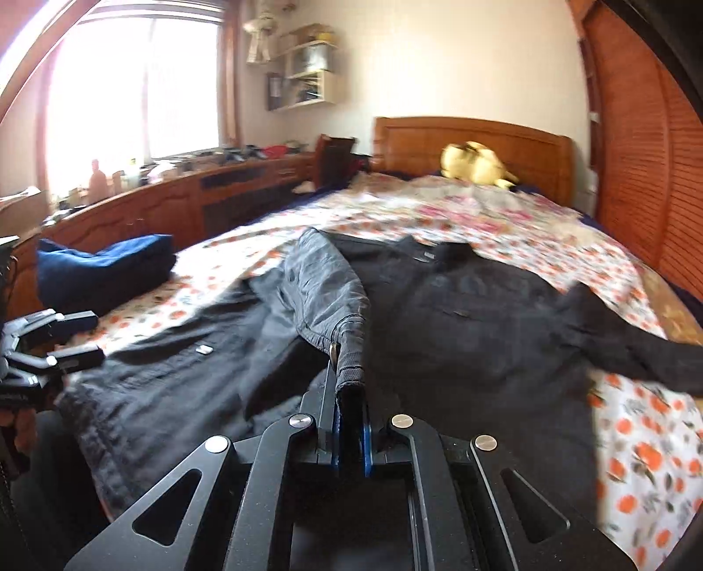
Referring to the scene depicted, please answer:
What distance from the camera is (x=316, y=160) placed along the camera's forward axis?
1217 mm

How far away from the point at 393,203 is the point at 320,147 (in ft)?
1.504

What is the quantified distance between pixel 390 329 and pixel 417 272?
175 millimetres

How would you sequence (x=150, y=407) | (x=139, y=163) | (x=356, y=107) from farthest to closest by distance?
1. (x=356, y=107)
2. (x=139, y=163)
3. (x=150, y=407)

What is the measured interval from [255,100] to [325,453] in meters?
2.327

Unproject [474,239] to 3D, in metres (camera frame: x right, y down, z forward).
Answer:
(0.361, -0.179, 0.725)

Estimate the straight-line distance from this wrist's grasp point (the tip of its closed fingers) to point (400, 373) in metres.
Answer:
0.143

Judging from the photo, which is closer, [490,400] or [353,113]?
[490,400]

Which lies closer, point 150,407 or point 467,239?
point 150,407

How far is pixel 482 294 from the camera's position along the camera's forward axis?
382 mm

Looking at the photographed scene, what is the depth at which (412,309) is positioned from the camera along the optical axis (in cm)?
36.8

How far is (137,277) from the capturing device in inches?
17.86

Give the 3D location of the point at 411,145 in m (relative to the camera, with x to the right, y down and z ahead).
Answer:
(0.404, -1.035, 1.577)

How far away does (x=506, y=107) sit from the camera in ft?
3.999

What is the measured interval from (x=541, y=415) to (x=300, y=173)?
194.0 centimetres

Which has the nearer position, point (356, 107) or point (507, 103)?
point (507, 103)

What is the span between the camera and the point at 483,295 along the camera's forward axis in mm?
379

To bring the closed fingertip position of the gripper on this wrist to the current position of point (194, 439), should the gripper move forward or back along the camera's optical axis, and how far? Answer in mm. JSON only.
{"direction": "forward", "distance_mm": 47}

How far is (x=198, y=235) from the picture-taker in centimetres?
118.5

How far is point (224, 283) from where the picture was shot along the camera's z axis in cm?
51.5

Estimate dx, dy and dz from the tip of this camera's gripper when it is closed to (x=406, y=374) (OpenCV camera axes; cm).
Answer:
(5.4, 3.6, 12.8)

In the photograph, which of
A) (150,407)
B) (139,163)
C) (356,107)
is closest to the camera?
(150,407)

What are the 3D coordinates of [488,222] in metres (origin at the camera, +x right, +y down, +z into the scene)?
(0.520, -0.292, 0.904)

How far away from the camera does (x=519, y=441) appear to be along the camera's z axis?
0.548 ft

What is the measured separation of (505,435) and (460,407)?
4.8cm

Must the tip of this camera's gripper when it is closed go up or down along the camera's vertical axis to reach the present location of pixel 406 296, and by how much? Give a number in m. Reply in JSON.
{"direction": "up", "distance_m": 0.043}

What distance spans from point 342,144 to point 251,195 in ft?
1.980
